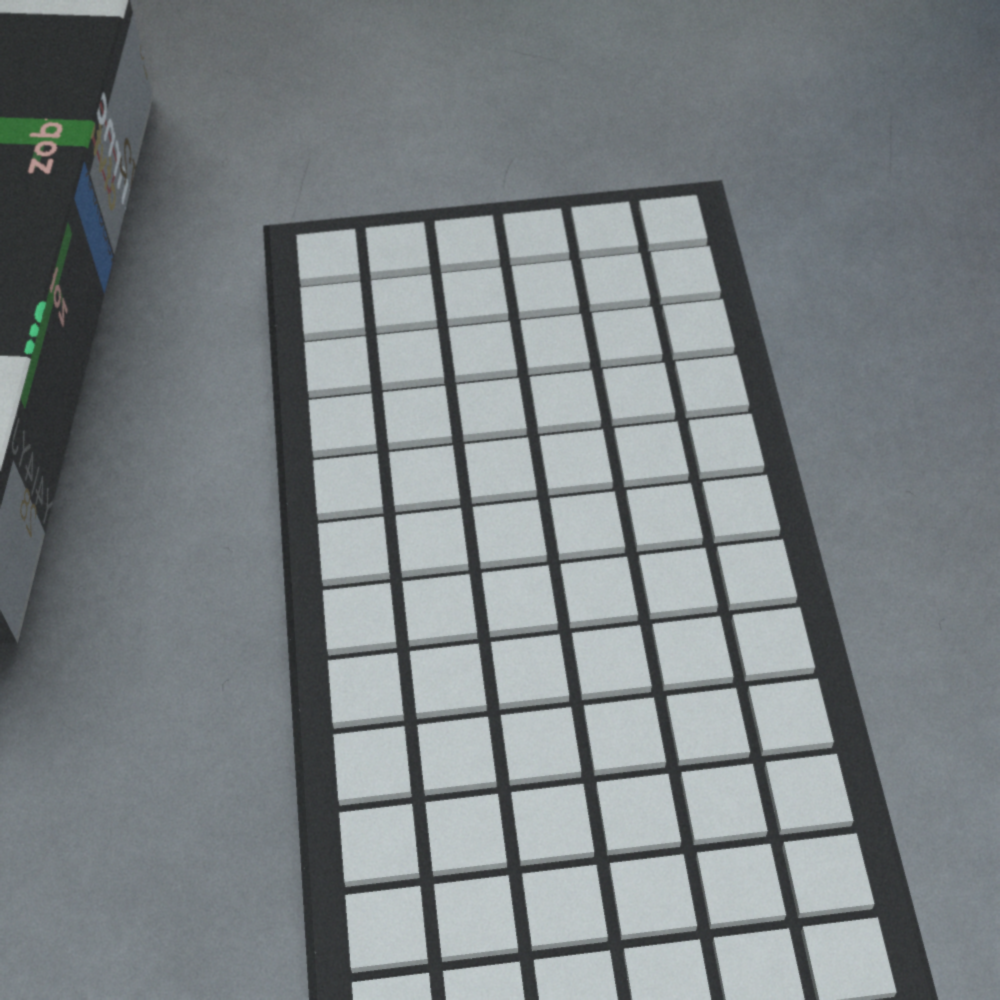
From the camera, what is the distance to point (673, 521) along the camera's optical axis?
0.420m

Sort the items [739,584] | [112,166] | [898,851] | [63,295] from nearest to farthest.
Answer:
1. [898,851]
2. [739,584]
3. [63,295]
4. [112,166]

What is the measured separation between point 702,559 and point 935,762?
0.072 m

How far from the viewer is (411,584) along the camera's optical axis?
41.1cm

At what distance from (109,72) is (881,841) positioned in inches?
11.43

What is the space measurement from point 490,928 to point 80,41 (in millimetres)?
275

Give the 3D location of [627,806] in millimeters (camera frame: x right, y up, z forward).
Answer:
(28, -67, 378)

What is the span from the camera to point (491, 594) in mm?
409

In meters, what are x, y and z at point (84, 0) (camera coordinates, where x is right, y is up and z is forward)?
(-0.119, 0.143, 0.493)

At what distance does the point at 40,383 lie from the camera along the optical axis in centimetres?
43.1

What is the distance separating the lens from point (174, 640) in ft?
1.387

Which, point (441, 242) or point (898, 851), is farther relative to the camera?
point (441, 242)

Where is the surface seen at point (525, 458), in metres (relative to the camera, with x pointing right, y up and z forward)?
(0.006, 0.010, 0.431)

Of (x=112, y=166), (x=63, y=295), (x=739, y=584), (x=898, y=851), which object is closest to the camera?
(x=898, y=851)

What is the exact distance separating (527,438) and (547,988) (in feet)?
0.458

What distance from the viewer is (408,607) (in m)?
0.407

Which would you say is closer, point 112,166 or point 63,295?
point 63,295

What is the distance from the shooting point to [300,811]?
38.4 centimetres

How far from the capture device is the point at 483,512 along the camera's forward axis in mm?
422

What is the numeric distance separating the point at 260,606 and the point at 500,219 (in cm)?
13.1

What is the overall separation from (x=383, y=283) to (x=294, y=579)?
0.303ft

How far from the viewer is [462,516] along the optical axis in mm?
425
